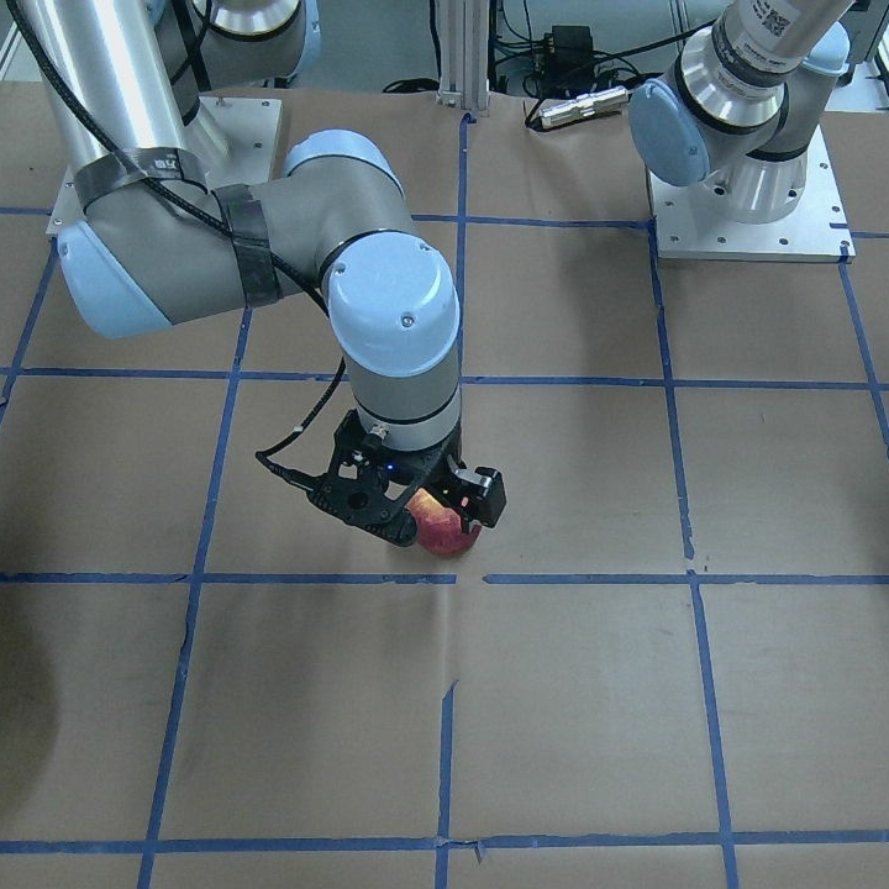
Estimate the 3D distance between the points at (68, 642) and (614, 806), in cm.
52.4
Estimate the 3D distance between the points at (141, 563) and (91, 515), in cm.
7.8
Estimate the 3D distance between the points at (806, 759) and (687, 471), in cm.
30.8
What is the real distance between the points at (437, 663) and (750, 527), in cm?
34.9
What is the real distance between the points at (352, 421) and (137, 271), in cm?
22.2
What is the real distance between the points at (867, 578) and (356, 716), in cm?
52.0
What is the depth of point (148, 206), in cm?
53.2
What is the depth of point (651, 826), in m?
0.746
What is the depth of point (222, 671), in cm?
79.7
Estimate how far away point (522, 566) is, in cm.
86.1
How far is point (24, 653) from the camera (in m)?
0.798
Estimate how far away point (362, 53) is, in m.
2.283
